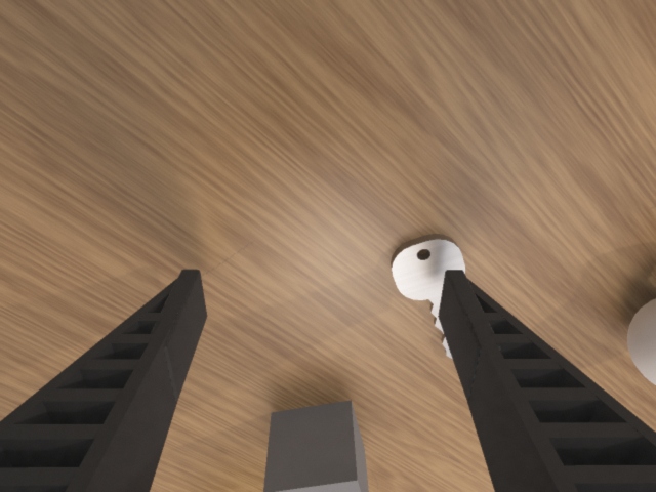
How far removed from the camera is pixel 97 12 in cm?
9.8

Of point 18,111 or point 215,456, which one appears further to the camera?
point 215,456

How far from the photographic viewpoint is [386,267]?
135mm

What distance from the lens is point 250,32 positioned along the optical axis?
101 millimetres

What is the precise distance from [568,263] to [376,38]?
87 millimetres

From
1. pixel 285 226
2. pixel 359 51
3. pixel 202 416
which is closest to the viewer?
pixel 359 51

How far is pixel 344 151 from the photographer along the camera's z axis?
0.116 meters

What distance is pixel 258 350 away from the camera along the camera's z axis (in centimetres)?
15.2

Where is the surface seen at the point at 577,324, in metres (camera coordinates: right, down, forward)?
(0.082, 0.026, 0.149)

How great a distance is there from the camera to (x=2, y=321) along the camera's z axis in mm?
144

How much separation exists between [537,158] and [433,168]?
0.089ft

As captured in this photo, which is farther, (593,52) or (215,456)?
(215,456)

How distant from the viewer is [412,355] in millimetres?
155

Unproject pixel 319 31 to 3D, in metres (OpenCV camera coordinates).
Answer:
(-0.002, -0.048, 0.101)

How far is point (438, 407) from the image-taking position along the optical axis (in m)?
0.170

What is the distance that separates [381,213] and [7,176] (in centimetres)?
9.9

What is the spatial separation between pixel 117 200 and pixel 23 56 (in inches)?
1.50

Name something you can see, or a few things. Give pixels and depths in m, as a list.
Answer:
- block [316, 450]: 0.153 m
- key [426, 270]: 0.132 m
